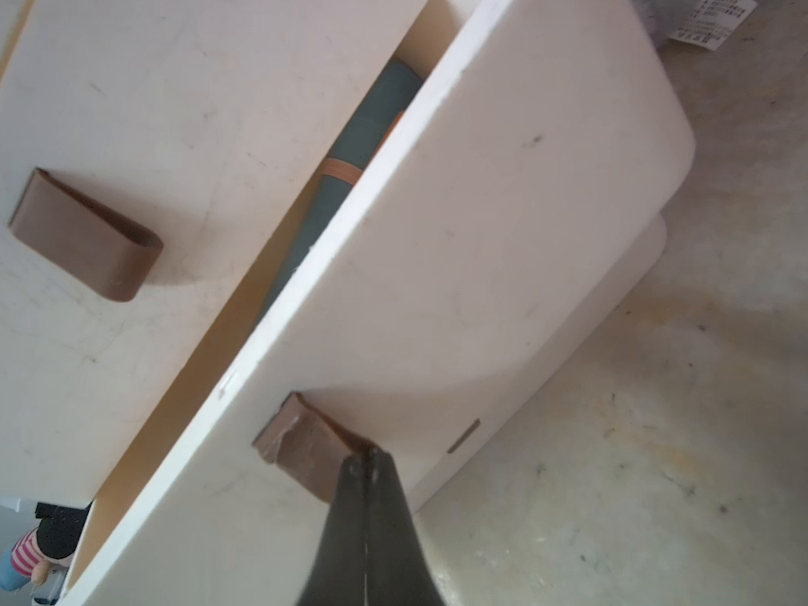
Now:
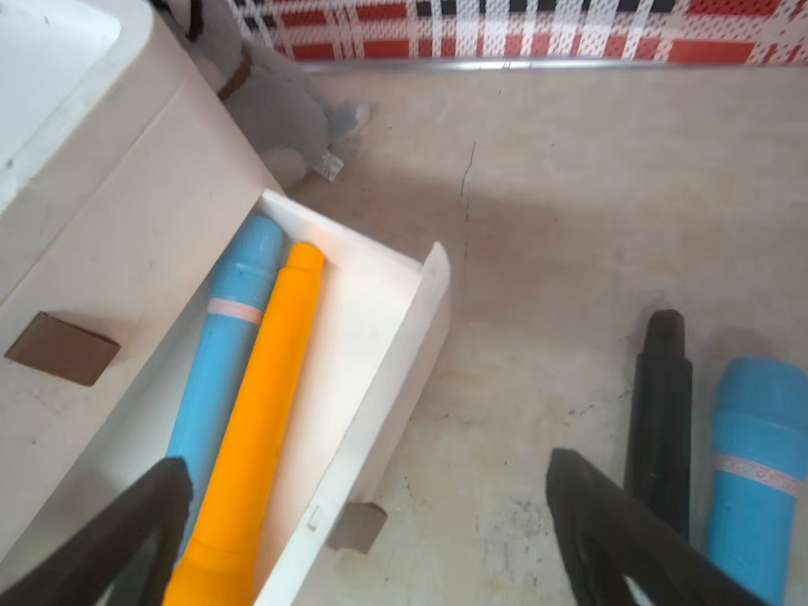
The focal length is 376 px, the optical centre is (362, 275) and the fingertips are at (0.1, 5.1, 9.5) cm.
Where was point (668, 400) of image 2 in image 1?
out of view
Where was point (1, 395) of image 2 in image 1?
[27, 285]
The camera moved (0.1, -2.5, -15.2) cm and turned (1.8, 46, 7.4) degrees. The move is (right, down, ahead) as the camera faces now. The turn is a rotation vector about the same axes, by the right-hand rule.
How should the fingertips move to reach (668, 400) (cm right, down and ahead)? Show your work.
In image 1: out of view, so can't triangulate
Depth by eye ≈ 25.0 cm
Right of the camera ≈ 20.4 cm
Down from the camera ≈ 7.8 cm
From the fingertips = (right, down, depth) - fingertips = (20.4, 7.8, 25.0) - (0.1, 5.1, 9.5) = (20.3, 2.7, 15.5) cm
Between the fingers? no
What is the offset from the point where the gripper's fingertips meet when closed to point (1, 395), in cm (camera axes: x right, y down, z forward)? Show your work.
In image 1: (27, 285)
Lens distortion: small
Without the rotation = (27, 285) rotated by (-1.8, -46, -7.4) degrees = (-8762, 1623)
Disparity in x = -8762 - 1 = -8763 px
Pixels from centre = -8762 - 362 = -9124 px
Depth = (focal length · move right - pixels from centre · move ahead) / disparity = (376 · 0.1 - (-9124) · (-15.2)) / (-8763) = (37.6 - 138684.8) / (-8763) = -138647.2 / (-8763) = 15.8 cm
Right of the camera ≈ -15.3 cm
Down from the camera ≈ 4.8 cm
From the fingertips = (right, down, depth) - fingertips = (-15.3, 4.8, 15.8) - (0.1, 5.1, 9.5) = (-15.4, -0.3, 6.3) cm
Between the fingers? no
